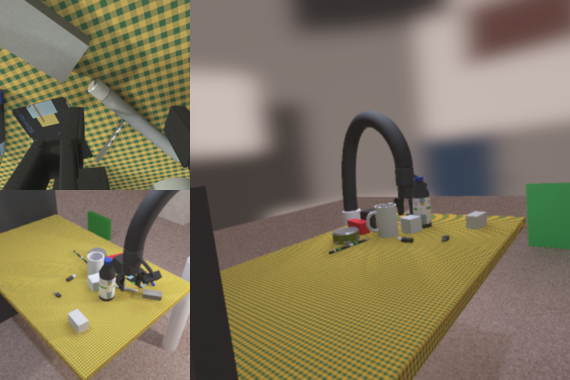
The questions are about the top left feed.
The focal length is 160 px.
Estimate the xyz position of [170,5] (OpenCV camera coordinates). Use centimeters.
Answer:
(4.7, -5.6, 10.3)

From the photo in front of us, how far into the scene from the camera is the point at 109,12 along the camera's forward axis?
0.105m

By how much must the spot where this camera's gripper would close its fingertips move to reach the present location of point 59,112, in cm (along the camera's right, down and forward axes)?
(-5.6, -0.2, 2.5)

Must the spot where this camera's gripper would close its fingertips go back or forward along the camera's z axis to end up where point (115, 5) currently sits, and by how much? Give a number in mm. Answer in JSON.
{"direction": "back", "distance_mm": 21}

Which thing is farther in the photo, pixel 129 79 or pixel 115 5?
pixel 129 79

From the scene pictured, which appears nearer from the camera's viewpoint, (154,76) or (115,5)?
(115,5)

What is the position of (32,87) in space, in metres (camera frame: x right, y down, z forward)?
(-0.052, -0.006, 0.136)

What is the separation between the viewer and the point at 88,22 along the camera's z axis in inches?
4.27

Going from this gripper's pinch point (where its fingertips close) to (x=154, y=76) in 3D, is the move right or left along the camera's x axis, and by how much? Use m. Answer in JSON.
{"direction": "right", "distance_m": 0.024}

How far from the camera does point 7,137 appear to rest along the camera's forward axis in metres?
0.169

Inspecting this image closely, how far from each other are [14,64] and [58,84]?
36mm

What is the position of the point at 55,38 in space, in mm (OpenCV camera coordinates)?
(-22, -33, 93)

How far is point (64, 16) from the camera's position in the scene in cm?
10.7

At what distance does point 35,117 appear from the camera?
153mm

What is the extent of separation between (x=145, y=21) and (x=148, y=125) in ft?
0.279

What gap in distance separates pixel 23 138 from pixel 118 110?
0.351 ft

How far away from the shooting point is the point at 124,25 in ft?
0.359

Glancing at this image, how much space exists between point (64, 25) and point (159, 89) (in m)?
0.090

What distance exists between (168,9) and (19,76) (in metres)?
0.117

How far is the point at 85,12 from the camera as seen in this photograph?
10.5 cm

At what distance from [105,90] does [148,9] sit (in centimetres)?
6.1

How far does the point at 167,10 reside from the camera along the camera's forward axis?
0.343ft

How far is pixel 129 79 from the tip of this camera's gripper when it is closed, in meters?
0.032

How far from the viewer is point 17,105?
146mm
